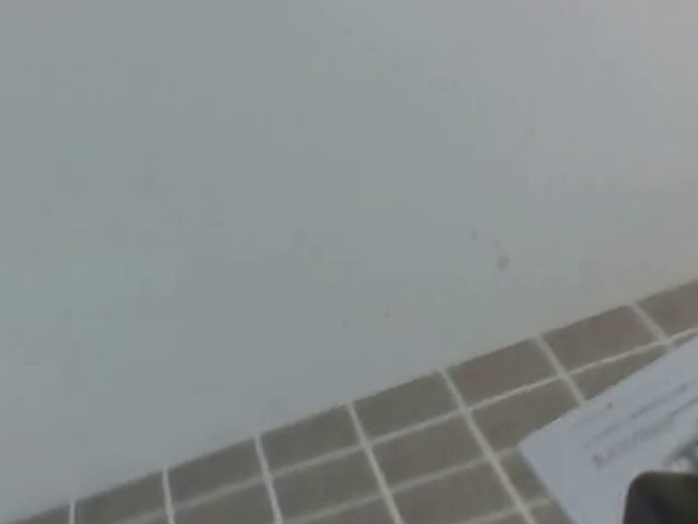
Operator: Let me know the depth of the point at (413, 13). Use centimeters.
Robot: About 55.3 cm
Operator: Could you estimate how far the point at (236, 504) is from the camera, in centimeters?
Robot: About 59.2 cm
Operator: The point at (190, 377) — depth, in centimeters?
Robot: About 61.4 cm
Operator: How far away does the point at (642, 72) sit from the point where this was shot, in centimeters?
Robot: About 59.8 cm
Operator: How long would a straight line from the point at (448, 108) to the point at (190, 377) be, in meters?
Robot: About 0.178 m
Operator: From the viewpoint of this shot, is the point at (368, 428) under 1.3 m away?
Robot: Yep
